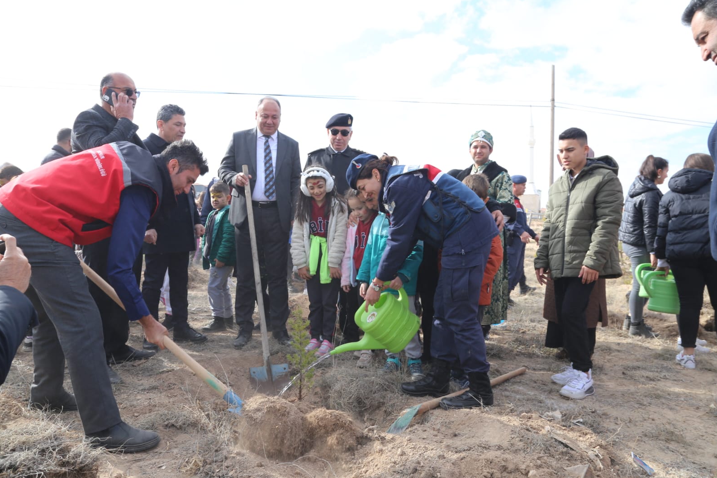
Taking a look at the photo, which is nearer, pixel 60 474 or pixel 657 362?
pixel 60 474

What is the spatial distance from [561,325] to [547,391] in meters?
0.84

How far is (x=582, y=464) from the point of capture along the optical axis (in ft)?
7.91

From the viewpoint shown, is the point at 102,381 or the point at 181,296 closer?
the point at 102,381

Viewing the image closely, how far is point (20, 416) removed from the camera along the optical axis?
2887mm

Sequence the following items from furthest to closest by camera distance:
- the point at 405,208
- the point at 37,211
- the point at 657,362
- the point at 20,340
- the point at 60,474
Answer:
1. the point at 657,362
2. the point at 405,208
3. the point at 37,211
4. the point at 60,474
5. the point at 20,340

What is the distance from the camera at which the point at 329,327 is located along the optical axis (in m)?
4.56

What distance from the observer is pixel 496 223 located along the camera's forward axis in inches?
164

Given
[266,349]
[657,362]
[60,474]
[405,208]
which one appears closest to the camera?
[60,474]

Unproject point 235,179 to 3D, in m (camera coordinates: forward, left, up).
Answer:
(4.41, 1.19, 0.58)

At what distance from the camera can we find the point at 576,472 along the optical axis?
2316mm

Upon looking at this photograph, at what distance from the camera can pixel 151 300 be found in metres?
4.76

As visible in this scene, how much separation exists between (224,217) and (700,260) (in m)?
5.06

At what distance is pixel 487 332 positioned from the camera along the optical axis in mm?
5005

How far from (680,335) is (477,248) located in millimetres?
3215

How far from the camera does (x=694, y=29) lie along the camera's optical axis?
190 centimetres

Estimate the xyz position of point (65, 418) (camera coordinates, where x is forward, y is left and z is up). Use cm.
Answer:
(300, 193, -118)

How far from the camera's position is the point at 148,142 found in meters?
4.58

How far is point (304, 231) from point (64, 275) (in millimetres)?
2402

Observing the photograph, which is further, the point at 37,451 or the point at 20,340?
the point at 37,451

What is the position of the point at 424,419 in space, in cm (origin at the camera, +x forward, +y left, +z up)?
(297, -43, -118)

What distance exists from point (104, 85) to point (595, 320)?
4663 millimetres

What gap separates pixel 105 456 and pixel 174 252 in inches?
102
